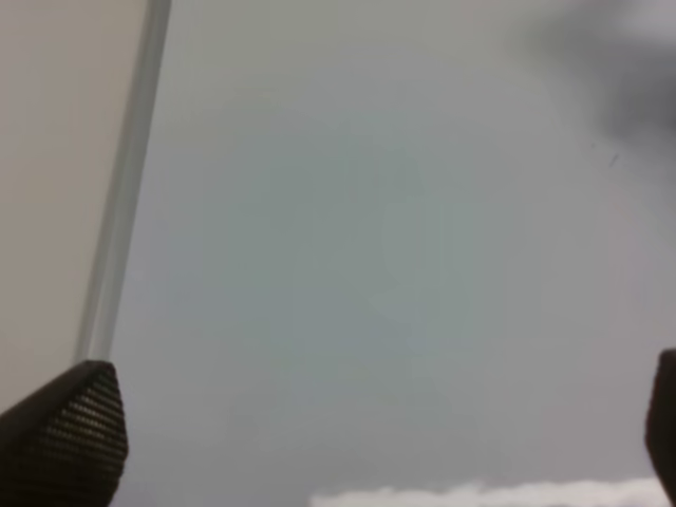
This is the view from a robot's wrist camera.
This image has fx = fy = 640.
What's the range from the camera to the surface at (x=547, y=44) (m)? Reply in plain English.
=> Approximately 0.468 metres.
need distance the surface at (x=578, y=101) to the surface at (x=547, y=44)
Give it in m. Reply in plain English.
=> The distance is about 0.050 metres.
Judging from the image, how far is the surface at (x=477, y=232) from the surface at (x=662, y=286) (m)? Reply in plain English.
=> Roughly 0.119 metres in a straight line.
Would you say the surface at (x=477, y=232) sits under 0.2 metres away from the camera?
=> No.
Say the depth of the surface at (x=360, y=34). Give it in m. Reply in plain English.
=> It's roughly 0.475 metres from the lens.
What's the length of the vector from the surface at (x=360, y=34) to the surface at (x=333, y=195) (m)? Reply in plain English.
=> That's roughly 0.131 metres.
depth from camera for the surface at (x=662, y=286)
Give it in m. Reply in plain English.
=> About 0.410 metres.
Looking at this photo, what's the depth of the surface at (x=578, y=101) (m)? Reply in plain English.
=> Roughly 0.453 metres.
